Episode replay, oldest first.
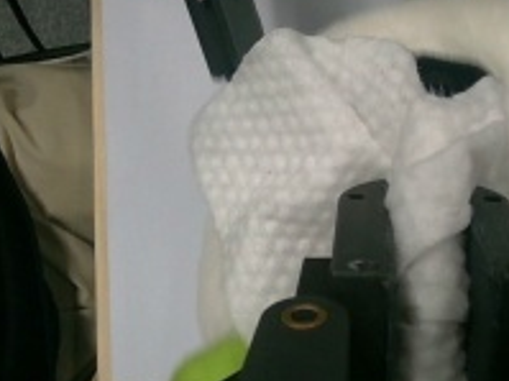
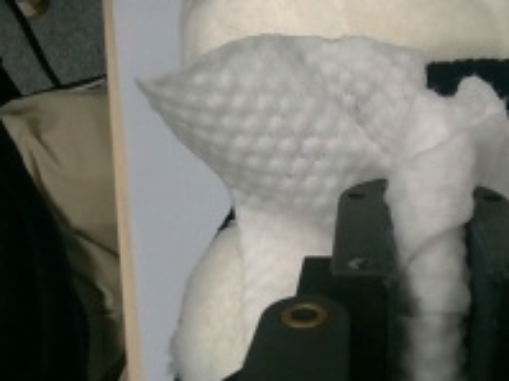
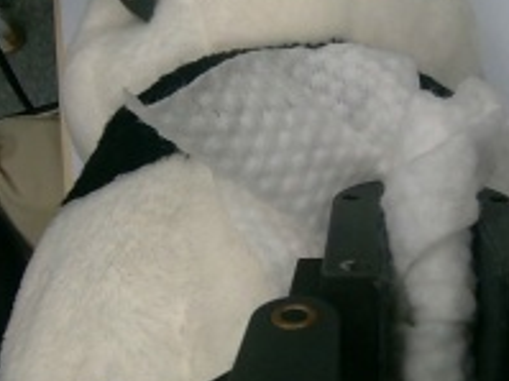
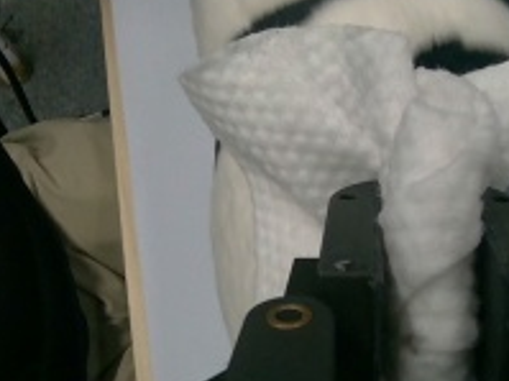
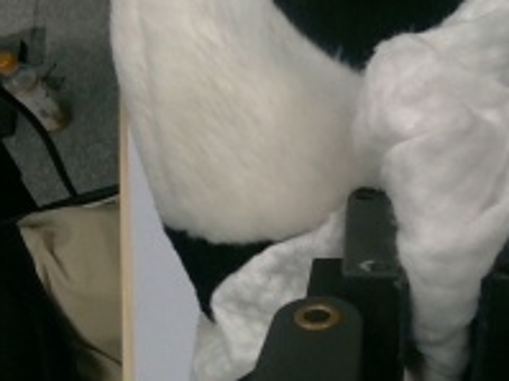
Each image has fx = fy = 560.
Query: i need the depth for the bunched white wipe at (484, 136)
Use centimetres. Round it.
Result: ~7cm.
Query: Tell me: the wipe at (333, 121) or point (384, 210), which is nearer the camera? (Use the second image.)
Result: Point (384, 210).
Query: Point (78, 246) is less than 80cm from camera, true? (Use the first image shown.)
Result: Yes.
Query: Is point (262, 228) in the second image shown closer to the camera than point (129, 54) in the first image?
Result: Yes.
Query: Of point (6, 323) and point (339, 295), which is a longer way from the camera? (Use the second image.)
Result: Point (6, 323).
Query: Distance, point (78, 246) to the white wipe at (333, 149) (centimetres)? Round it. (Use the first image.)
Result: ~29cm.
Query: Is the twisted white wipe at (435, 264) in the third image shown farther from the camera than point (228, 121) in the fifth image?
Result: No.
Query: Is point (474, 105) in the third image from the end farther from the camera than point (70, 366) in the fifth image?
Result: No.
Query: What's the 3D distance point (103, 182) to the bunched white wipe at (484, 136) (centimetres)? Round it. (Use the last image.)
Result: ~120cm.
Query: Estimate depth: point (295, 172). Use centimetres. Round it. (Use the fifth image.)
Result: ~13cm.
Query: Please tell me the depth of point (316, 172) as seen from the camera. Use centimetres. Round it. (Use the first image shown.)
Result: ~11cm.
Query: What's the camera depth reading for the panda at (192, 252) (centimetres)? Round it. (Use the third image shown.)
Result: ~12cm.
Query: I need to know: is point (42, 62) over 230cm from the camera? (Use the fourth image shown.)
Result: No.
